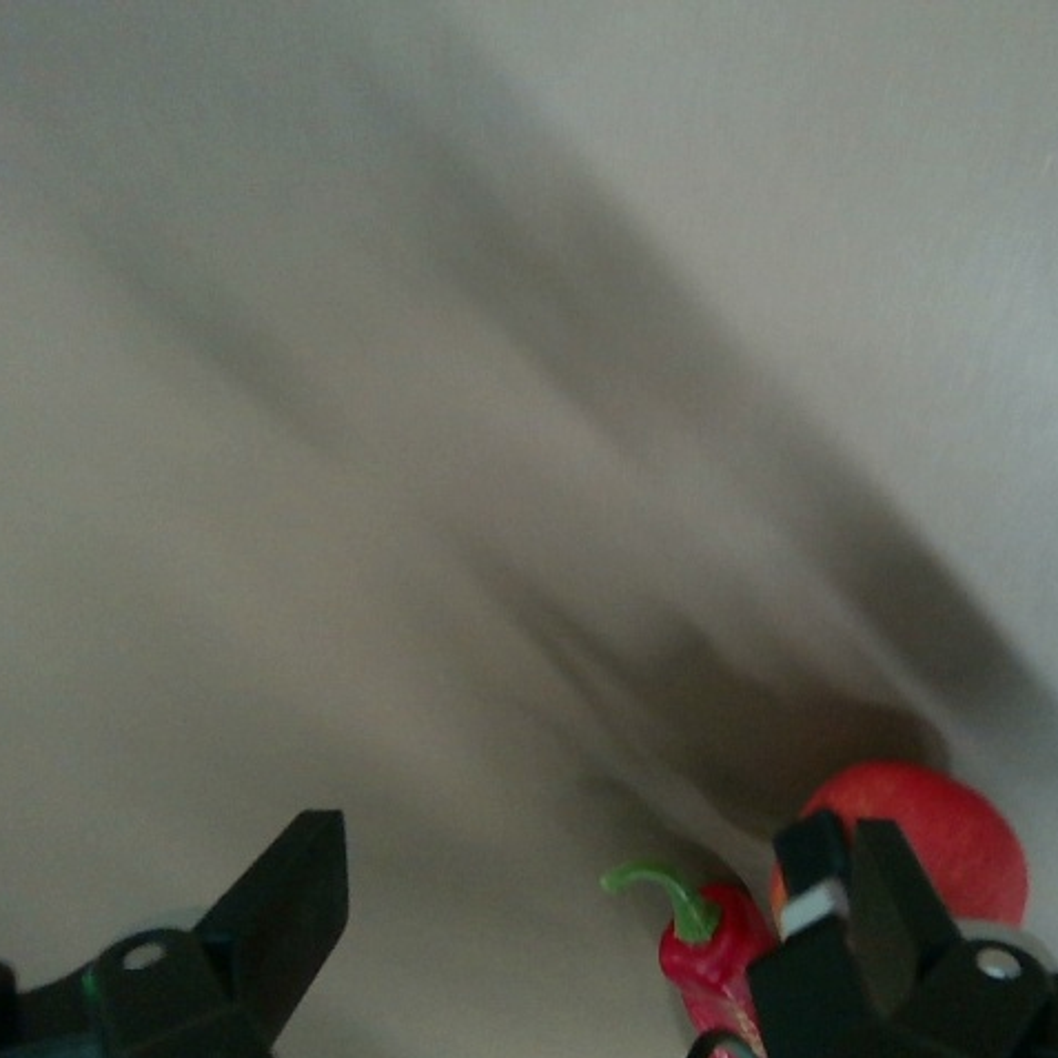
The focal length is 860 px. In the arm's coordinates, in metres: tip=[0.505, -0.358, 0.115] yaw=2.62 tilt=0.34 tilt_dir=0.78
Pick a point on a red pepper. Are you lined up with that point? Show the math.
Red pepper: at (719, 932)
Where the gripper would land: (655, 584)
Error right in the picture: about 0.022 m
Error up in the picture: about -0.123 m
Picture right, in the arm's axes = (cos(yaw), sin(yaw)) = (cos(2.62), sin(2.62)) = (-0.867, 0.498)
Picture up, in the arm's axes = (-sin(yaw), cos(yaw)) = (-0.498, -0.867)
Move = error right * picture right + error up * picture up = 0.022 * (-0.867, 0.498) + (-0.123) * (-0.498, -0.867) = (0.042, 0.118) m
Goal = tip + move = (0.505, -0.358) + (0.042, 0.118) = (0.547, -0.240) m
Distance to move = sqrt(0.042^2 + 0.118^2) = 0.125 m
Lined up (within 0.02 m)? 0.125 >= 0.02, so no
